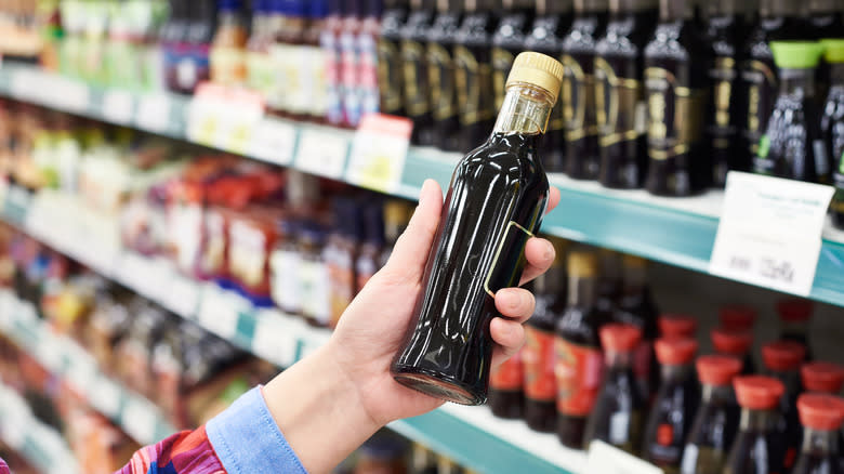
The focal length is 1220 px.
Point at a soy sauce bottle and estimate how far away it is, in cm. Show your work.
Location: (482, 241)
Opposite edges: (430, 394), (543, 56)
Size in the image = √((543 - 430)² + (394 - 56)²) = 356 px
Actual size ≈ 22.3 cm
Distance = focal length × actual size / size in the image = 1220 × 22.3 / 356 = 76.4 cm
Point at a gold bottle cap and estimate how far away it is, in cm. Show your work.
Location: (538, 71)
Opposite edges: (513, 64), (562, 80)
Size in the image = √((562 - 513)² + (80 - 64)²) = 52 px
Actual size ≈ 3.1 cm
Distance = focal length × actual size / size in the image = 1220 × 3.1 / 52 = 72.7 cm
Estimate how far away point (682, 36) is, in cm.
86.7
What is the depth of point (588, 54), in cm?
93.7
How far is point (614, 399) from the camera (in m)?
0.961
